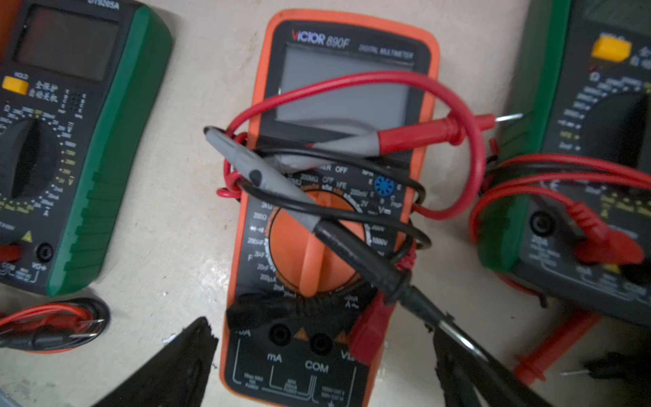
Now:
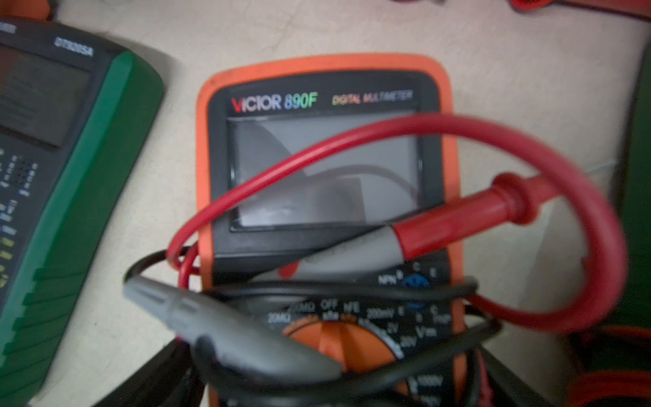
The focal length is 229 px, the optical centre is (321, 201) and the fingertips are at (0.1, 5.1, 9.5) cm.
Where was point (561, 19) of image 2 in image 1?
out of view
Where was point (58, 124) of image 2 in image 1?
[98, 64]
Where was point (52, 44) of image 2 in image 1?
[86, 2]
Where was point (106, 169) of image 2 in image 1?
[135, 101]
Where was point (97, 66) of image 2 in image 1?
[123, 17]
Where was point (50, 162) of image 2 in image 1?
[96, 92]
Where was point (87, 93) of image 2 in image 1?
[118, 39]
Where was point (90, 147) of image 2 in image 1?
[124, 80]
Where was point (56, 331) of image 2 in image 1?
[108, 228]
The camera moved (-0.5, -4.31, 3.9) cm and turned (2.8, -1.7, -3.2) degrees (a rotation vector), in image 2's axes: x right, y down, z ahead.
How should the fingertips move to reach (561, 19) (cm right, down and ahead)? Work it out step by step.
Same point in image 1: out of view, so can't triangulate
Depth by eye ≈ 10.6 cm
Right of the camera ≈ 11.2 cm
Down from the camera ≈ -7.9 cm
From the fingertips = (right, down, depth) - fingertips = (11.2, -7.9, 10.6) - (0.1, 5.1, 9.5) = (11.1, -13.0, 1.1) cm
Between the fingers? no
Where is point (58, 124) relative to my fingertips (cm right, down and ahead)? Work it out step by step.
Same point in image 1: (98, 64)
Lens distortion: small
Without the rotation = (98, 64) rotated by (-2.8, 1.7, 3.2) degrees = (124, 71)
Parallax in x = 124 - 58 = 66 px
Pixels from centre = 124 - 321 = -197 px
Depth = (focal length × move right - pixels from centre × move ahead) / parallax = (229 × (-0.5) - (-197) × 3.9) / 66 = (-114.5 - (-768.3)) / 66 = 653.8 / 66 = 9.9 cm
Right of the camera ≈ -11.4 cm
Down from the camera ≈ -3.1 cm
From the fingertips = (right, down, depth) - fingertips = (-11.4, -3.1, 9.9) - (0.1, 5.1, 9.5) = (-11.5, -8.2, 0.4) cm
Between the fingers? no
